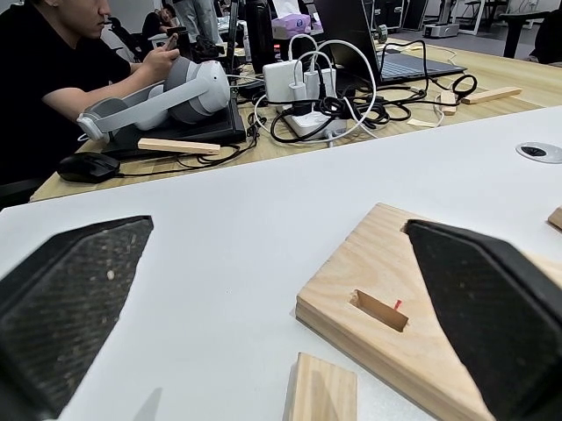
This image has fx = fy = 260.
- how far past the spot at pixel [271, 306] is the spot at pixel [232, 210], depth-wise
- approximately 10.5 cm
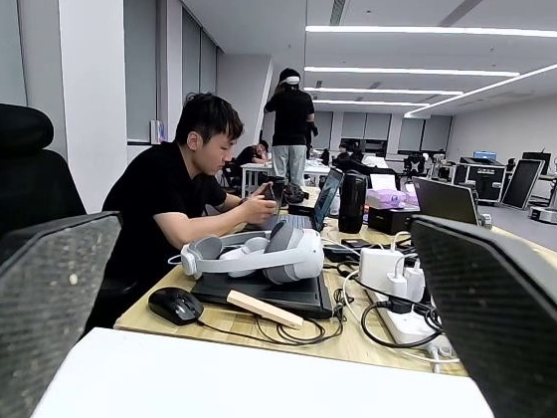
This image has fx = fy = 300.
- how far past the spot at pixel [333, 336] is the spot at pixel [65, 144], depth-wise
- approximately 69.0 cm
